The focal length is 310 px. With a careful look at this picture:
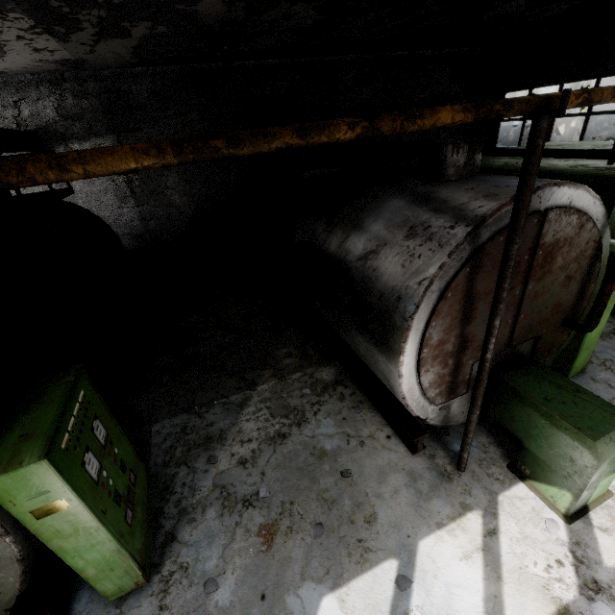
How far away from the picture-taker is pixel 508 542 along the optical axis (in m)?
3.70

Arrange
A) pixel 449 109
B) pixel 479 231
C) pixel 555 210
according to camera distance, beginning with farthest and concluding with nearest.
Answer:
pixel 555 210 → pixel 479 231 → pixel 449 109

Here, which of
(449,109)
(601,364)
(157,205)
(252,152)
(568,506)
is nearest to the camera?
(252,152)

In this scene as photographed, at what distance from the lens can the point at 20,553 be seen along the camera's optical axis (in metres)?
2.85

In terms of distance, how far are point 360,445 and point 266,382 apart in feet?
7.85

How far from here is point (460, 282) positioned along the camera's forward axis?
3412 millimetres

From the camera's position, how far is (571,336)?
5027mm

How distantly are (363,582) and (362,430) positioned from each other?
2.06m

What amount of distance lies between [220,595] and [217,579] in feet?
0.52

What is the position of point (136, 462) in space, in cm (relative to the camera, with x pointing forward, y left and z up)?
(436, 242, -220)

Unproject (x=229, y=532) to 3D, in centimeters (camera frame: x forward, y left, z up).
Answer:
(412, 105, -302)

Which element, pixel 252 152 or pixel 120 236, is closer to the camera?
pixel 252 152

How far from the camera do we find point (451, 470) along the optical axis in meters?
4.51

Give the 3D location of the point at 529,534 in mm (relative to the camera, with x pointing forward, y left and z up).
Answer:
(3736, -2703, -2761)

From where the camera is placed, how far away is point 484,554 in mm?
3617

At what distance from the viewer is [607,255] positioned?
437 centimetres

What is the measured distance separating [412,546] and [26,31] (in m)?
11.5

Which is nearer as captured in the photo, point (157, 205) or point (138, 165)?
point (138, 165)

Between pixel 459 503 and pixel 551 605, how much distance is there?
1152 mm

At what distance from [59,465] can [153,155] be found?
9.19 feet

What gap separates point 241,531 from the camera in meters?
4.11

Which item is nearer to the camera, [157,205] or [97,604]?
[97,604]

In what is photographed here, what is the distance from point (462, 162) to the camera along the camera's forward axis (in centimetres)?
407
